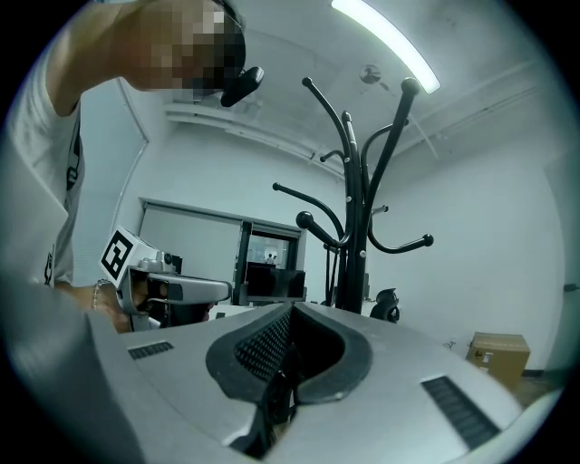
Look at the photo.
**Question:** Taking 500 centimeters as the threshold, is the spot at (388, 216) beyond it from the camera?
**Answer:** No.

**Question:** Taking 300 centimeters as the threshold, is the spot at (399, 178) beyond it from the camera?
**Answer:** No.

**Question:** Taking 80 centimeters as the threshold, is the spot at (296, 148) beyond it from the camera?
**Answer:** Yes.

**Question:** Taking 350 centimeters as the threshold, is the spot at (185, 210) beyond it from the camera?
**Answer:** No.

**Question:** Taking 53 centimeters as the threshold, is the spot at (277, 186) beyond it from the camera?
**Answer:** No.

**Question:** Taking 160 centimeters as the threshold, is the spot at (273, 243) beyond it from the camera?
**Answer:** Yes.

